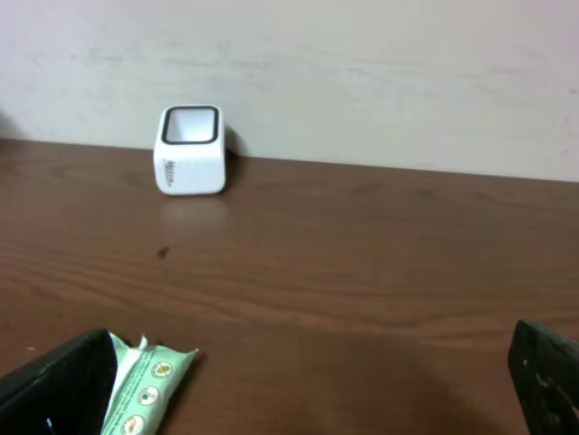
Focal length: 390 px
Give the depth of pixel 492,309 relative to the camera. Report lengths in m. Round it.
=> 0.33
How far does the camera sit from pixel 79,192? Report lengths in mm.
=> 520
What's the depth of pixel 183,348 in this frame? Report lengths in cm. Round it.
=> 30
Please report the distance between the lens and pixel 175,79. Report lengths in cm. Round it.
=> 58
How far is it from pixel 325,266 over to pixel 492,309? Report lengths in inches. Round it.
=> 6
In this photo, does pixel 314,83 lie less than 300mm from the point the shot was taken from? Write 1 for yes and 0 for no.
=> 0
